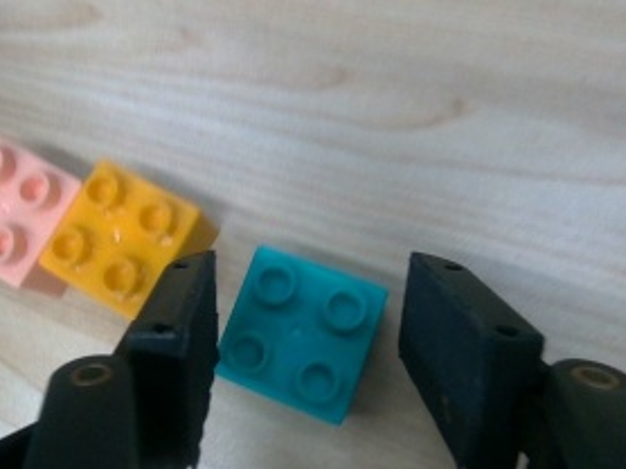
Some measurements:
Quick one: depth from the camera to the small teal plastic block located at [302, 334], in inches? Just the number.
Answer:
4.4
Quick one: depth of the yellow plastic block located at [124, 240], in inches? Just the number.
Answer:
4.7
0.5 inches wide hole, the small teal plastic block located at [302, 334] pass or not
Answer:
no
